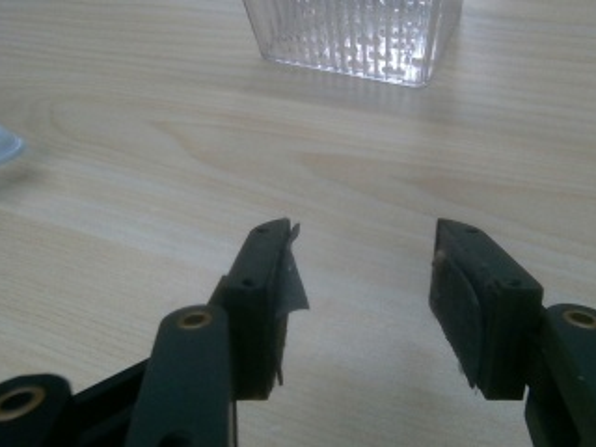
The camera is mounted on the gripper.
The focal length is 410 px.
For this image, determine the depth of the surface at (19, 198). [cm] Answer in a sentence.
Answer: Looking through the camera, the surface at (19, 198) is about 21.0 centimetres away.
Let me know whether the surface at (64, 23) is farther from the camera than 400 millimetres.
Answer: No
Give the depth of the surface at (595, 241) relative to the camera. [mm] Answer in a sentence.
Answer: The surface at (595, 241) is at a depth of 149 millimetres.
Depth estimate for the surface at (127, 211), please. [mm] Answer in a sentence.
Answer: The estimated depth of the surface at (127, 211) from the camera is 195 millimetres.
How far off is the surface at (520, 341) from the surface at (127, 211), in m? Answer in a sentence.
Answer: The surface at (127, 211) and the surface at (520, 341) are 0.175 metres apart.
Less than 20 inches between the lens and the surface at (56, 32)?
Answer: Yes
